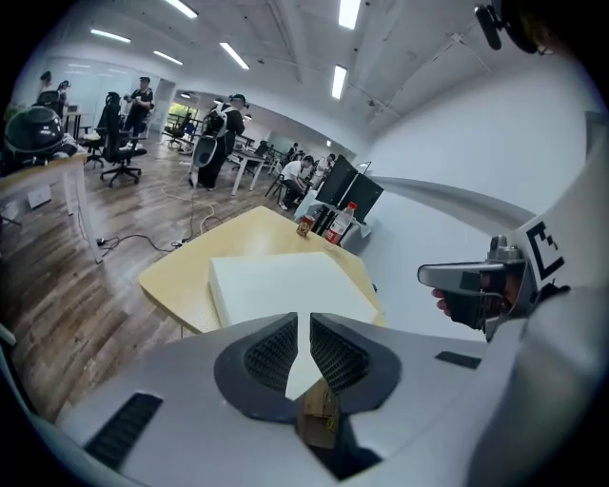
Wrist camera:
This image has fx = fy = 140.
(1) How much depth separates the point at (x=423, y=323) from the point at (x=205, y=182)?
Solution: 1258 millimetres farther.
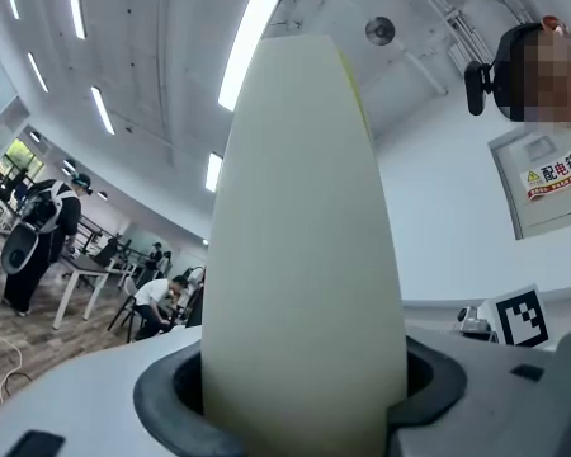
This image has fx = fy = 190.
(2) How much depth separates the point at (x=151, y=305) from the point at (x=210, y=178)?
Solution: 1011 millimetres farther.
